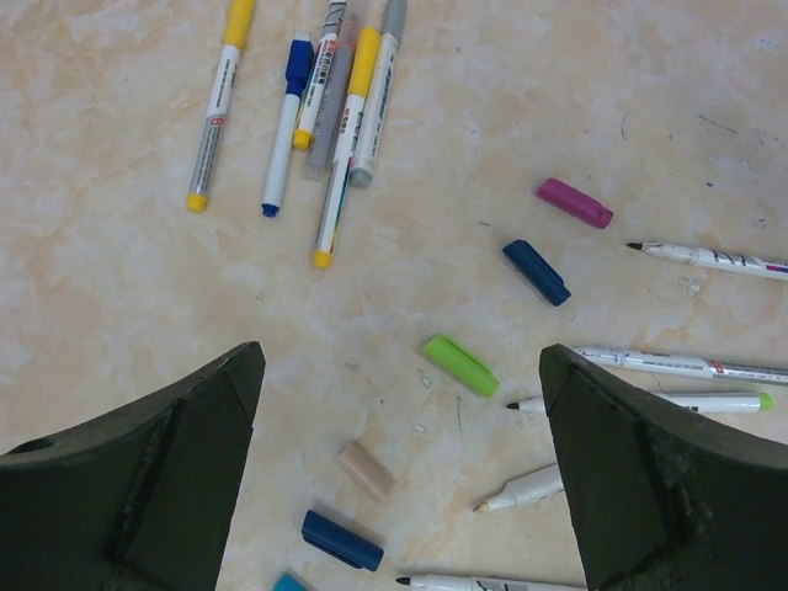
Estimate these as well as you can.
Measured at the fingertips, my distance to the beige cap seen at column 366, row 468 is 11 centimeters.
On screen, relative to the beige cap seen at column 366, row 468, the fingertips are higher.
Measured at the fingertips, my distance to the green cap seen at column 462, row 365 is 10 centimeters.
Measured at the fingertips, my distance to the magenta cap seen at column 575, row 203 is 16 centimeters.
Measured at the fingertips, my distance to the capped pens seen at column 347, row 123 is 17 centimeters.
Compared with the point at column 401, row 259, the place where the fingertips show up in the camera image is lower.
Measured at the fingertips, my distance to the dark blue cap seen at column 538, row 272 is 13 centimeters.
